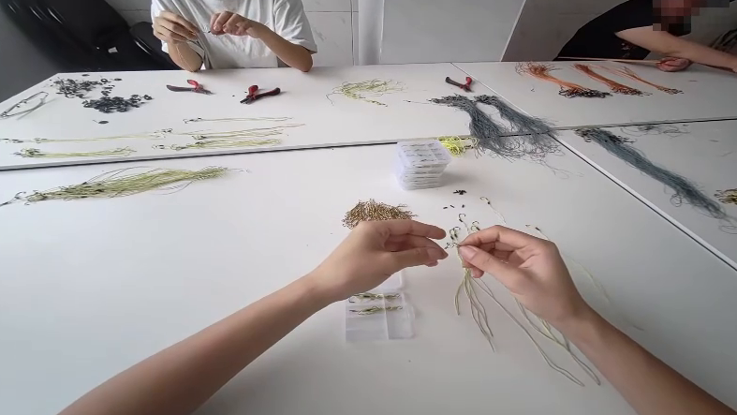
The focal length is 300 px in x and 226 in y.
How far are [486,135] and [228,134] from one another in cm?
53.1

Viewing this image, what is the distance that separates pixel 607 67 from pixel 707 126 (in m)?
0.52

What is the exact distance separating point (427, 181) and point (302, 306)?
317mm

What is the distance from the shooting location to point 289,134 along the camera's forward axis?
1.922ft

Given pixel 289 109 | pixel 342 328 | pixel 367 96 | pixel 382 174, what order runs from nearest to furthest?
pixel 342 328
pixel 382 174
pixel 289 109
pixel 367 96

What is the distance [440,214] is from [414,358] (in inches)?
9.66

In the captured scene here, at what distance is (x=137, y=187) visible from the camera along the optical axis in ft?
1.60

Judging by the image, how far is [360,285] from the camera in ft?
0.82

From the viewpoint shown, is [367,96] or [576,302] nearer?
[576,302]

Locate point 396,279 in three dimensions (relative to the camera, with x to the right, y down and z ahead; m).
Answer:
(0.036, 0.115, 0.365)

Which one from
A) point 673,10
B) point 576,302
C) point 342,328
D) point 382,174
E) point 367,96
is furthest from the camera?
point 673,10

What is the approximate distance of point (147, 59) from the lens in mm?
1220

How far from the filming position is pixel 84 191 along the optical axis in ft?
1.58

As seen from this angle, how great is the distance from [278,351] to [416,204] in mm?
300

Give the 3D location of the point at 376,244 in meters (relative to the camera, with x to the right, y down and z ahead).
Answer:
(0.008, 0.043, 0.264)

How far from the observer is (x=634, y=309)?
0.34 metres

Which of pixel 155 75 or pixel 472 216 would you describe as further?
pixel 155 75

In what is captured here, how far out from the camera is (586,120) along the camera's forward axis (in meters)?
0.68

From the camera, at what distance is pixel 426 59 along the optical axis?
966 mm

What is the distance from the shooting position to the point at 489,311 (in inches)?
13.14

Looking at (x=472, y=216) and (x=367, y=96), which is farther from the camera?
(x=367, y=96)

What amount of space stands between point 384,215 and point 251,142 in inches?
12.68

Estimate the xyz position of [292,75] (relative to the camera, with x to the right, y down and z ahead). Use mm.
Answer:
(-221, -518, 858)
